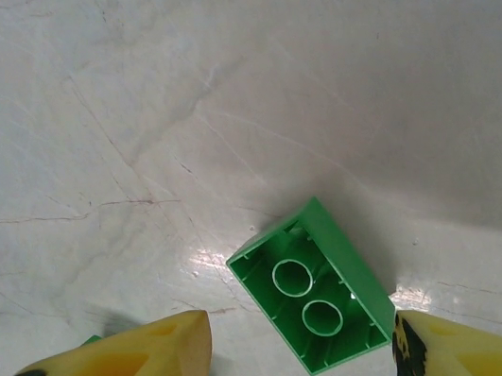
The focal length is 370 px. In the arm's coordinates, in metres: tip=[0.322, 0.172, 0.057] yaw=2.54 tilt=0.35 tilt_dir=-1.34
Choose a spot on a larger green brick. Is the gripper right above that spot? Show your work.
Larger green brick: pixel (302, 271)
Where the gripper would land: (320, 286)
Error right in the picture ≈ -0.007 m
Error up in the picture ≈ 0.003 m
Picture right, in the arm's axes = (cos(yaw), sin(yaw)) = (cos(2.54), sin(2.54)) = (-0.824, 0.566)
Picture up, in the arm's axes = (-sin(yaw), cos(yaw)) = (-0.566, -0.824)
Move = error right × picture right + error up × picture up = -0.007 × (-0.824, 0.566) + 0.003 × (-0.566, -0.824) = (0.004, -0.006) m
New position = tip + move = (0.322, 0.172) + (0.004, -0.006) = (0.326, 0.166) m
Length of the move = √(0.004² + (-0.006)²) = 0.007 m
Lined up (within 0.02 m)? 0.007 < 0.02, so yes
